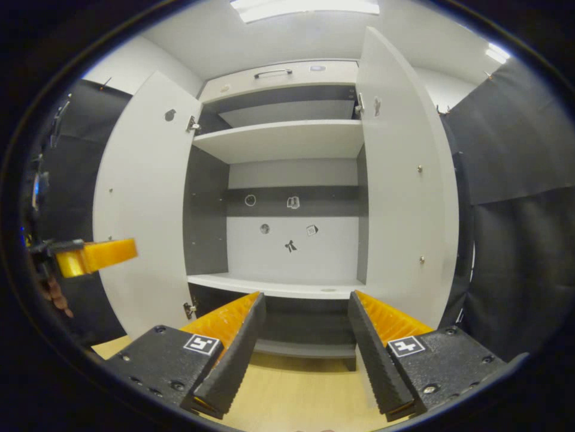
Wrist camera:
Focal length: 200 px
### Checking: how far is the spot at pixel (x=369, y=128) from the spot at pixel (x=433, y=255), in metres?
0.322

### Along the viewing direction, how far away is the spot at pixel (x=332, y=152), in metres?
0.591

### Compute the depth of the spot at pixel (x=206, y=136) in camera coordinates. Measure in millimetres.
471

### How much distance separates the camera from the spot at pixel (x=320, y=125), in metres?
0.411

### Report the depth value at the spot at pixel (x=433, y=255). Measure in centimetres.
12.9

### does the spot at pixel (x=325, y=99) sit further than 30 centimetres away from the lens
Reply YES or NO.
YES

